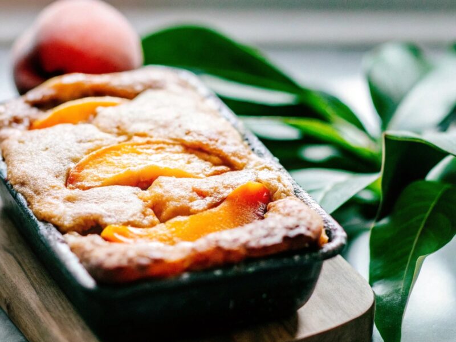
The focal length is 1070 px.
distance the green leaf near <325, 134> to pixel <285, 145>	2.5 cm.
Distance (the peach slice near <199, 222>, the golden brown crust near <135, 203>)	3.4 cm.
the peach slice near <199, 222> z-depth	47.6 cm.
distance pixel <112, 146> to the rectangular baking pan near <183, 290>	10.9 cm.
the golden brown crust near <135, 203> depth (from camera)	49.1 cm.
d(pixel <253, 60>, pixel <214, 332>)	26.3 cm.
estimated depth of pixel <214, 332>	46.9 cm.
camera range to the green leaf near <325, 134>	63.1 cm.
